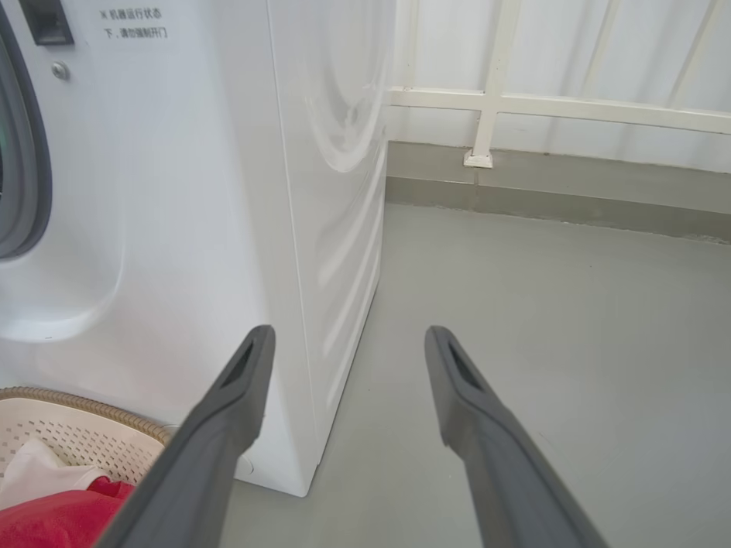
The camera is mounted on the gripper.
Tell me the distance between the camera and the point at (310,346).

13.3 inches

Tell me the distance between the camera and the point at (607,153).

44.6 inches

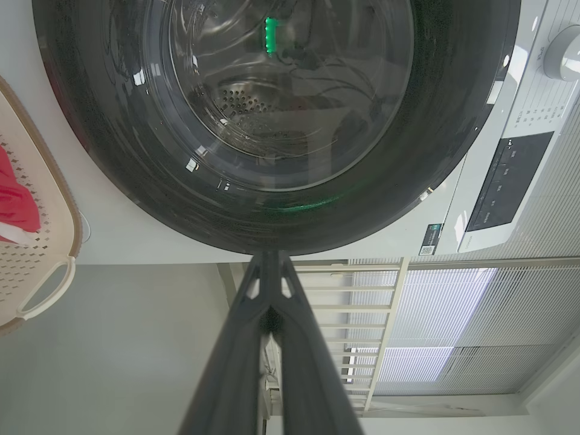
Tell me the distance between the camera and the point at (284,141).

16.9 inches

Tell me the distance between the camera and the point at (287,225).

17.8 inches

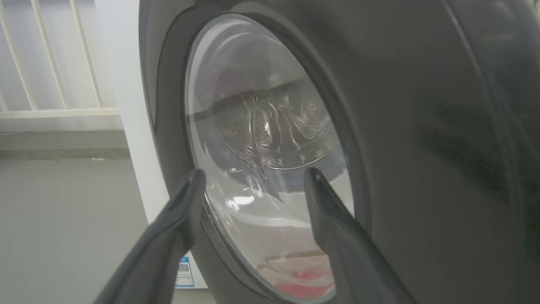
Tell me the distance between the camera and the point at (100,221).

30.9 inches

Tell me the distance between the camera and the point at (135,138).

17.1 inches

